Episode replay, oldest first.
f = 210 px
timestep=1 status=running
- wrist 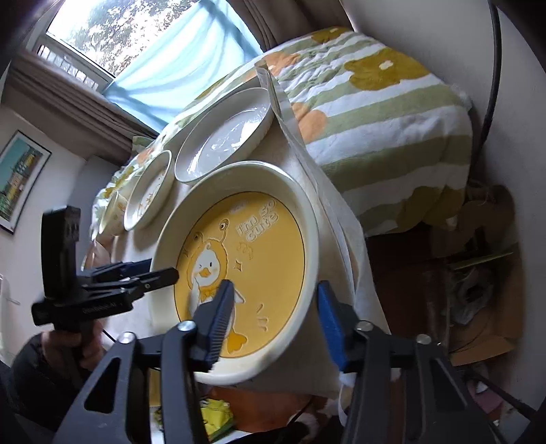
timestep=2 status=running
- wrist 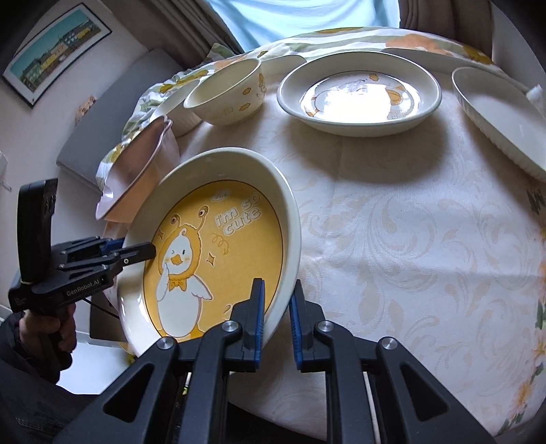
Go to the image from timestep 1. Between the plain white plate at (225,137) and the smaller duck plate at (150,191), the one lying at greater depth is the smaller duck plate.
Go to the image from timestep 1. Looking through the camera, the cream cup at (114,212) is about 37.8 cm away.
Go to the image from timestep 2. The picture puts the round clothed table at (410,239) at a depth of 12.3 cm.
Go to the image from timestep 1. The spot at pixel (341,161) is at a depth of 41.4 cm.
